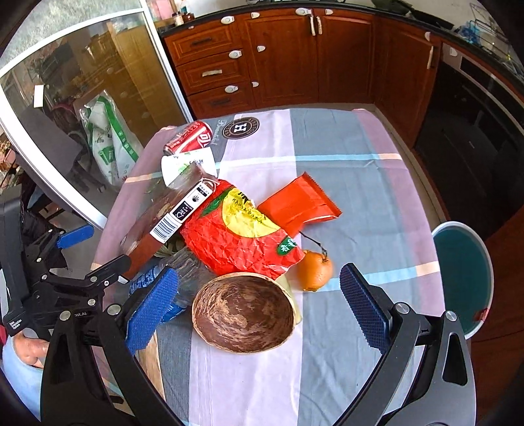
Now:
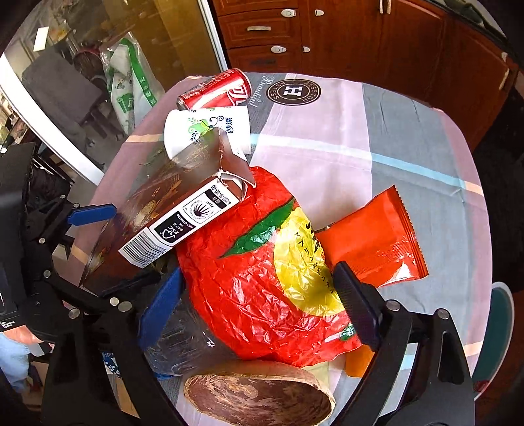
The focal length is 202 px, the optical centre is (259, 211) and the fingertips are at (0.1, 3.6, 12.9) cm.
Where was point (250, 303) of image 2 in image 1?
[212, 236]
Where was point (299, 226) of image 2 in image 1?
[234, 195]
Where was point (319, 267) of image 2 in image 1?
[248, 210]
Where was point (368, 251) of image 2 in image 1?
[291, 206]
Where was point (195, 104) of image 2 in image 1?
[177, 150]
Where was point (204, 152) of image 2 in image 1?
[189, 173]
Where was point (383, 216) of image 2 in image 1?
[299, 188]
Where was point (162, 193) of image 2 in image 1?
[172, 198]
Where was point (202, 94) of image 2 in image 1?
[181, 143]
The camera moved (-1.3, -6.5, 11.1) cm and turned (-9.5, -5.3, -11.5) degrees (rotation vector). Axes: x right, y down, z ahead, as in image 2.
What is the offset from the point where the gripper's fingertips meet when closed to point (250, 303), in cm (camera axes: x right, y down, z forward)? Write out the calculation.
Same point in image 1: (212, 236)
Lens distortion: small
Corrected for the turn = (212, 236) rotated by (9.5, 5.3, 11.5) degrees = (231, 195)
Shift in y = 195 - 303 = -108 px
Pixels from centre = 195 - 211 = -16 px
Depth = (focal length × move down - pixels from centre × move ahead) / shift = (202 × (-6.5) - (-16) × 11.1) / (-108) = (-1313 - (-177.6)) / (-108) = -1135.4 / (-108) = 10.5 cm
Right of the camera ≈ -0.5 cm
Down from the camera ≈ 5.2 cm
From the fingertips = (right, down, depth) - fingertips = (-0.5, 5.2, 10.5) - (0.1, 3.6, 12.9) = (-0.6, 1.6, -2.4) cm
Between the fingers? maybe
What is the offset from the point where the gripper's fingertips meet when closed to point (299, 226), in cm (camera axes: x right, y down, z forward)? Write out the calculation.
Same point in image 1: (234, 195)
Lens distortion: small
Corrected for the turn = (234, 195) rotated by (9.5, 5.3, 11.5) degrees = (259, 158)
Shift in y = 158 - 226 = -68 px
Pixels from centre = 158 - 211 = -53 px
Depth = (focal length × move down - pixels from centre × move ahead) / shift = (202 × (-6.5) - (-53) × 11.1) / (-68) = (-1313 - (-588.3)) / (-68) = -724.7 / (-68) = 10.7 cm
Right of the camera = (x - centre x) × depth / focal length = (299 - 259) × 10.7 / 202 = 2.1 cm
Down from the camera = (y - centre y) × depth / focal length = (226 - 211) × 10.7 / 202 = 0.8 cm
From the fingertips = (right, down, depth) - fingertips = (2.1, 0.8, 10.7) - (0.1, 3.6, 12.9) = (2.0, -2.8, -2.2) cm
Between the fingers? no
